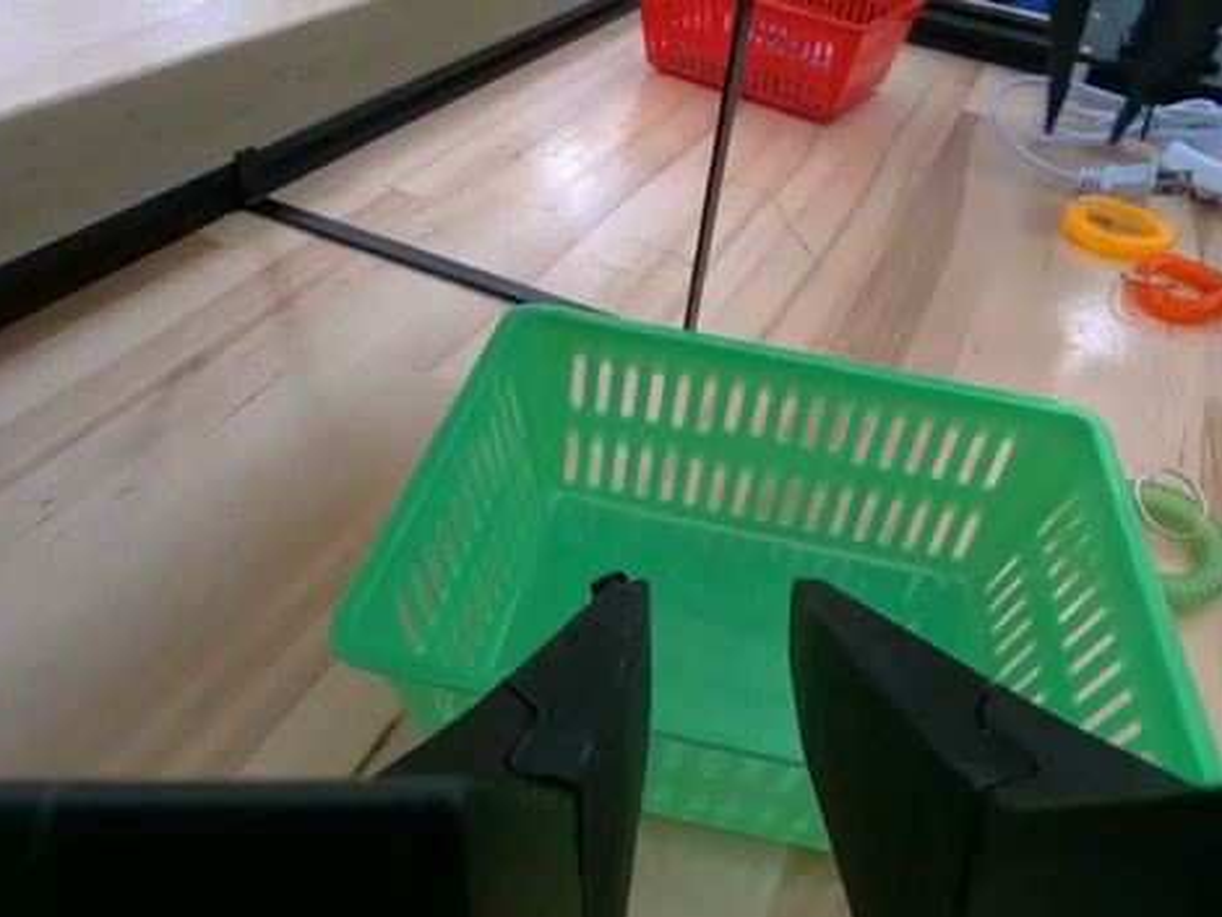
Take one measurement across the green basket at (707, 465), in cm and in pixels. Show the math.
Actual size ≈ 11.3 cm
Edge pixels: (753, 832), (844, 364)
Apparent size = √((844 − 753)² + (832 − 364)²) = 477 px
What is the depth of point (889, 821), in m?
0.073
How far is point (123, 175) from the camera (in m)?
0.090
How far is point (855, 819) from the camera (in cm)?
8.1
